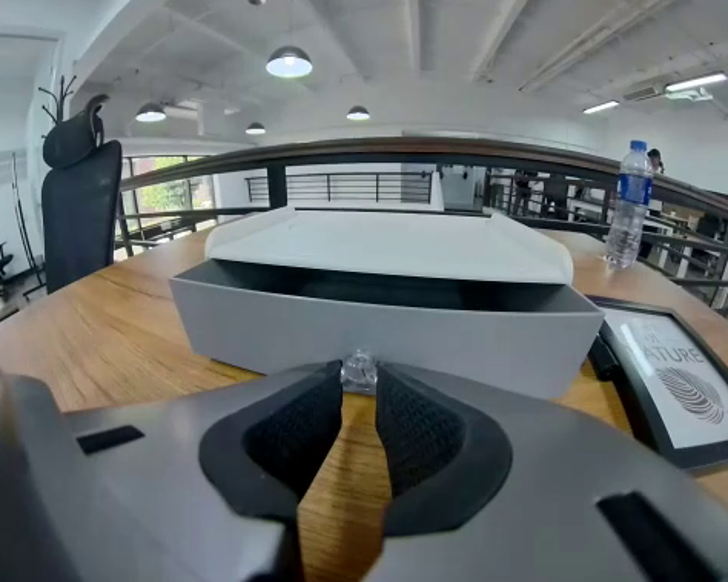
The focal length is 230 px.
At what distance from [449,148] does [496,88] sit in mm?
6294

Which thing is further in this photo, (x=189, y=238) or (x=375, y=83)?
(x=375, y=83)

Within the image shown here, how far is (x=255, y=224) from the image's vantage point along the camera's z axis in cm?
19.4

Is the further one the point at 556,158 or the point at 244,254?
the point at 556,158

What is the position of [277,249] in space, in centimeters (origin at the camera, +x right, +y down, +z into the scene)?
(-5.8, -2.6, 14.6)

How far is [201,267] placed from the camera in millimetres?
146

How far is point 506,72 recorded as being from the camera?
3.295 meters

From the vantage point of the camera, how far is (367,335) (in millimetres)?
117

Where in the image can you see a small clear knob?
(358, 370)

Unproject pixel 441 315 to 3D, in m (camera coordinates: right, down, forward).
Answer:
(0.036, 0.012, 0.107)

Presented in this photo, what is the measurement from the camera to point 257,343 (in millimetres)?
130

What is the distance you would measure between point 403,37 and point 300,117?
3.398m

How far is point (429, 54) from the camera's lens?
3262 millimetres

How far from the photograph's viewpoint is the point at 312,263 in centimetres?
13.4

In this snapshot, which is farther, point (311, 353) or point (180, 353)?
point (180, 353)

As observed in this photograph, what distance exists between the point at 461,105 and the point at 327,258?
21.816ft

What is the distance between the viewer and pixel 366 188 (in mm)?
6059

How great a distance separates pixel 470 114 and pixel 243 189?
6.532m
